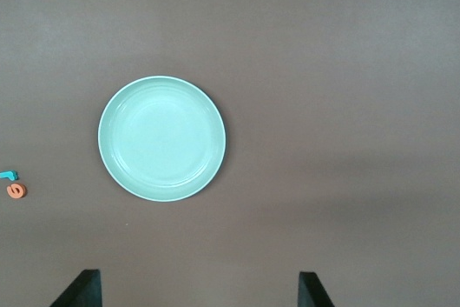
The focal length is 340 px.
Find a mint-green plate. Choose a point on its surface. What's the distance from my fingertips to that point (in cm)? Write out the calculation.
Where the fingertips would meet: pixel (203, 279), depth ≈ 16.4 cm
Mint-green plate: pixel (162, 130), depth ≈ 54.1 cm
Ahead = object depth - fingertip depth = 54.1 - 16.4 = 37.7 cm
Right of the fingertips ≈ -9.0 cm
Down from the fingertips ≈ -10.3 cm
Distance = √(ahead² + right² + down²) = √(37.7² + (-9.0)² + (-10.3)²) = 40.1 cm
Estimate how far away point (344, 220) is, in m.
0.58
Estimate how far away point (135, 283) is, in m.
0.60
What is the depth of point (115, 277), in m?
0.60
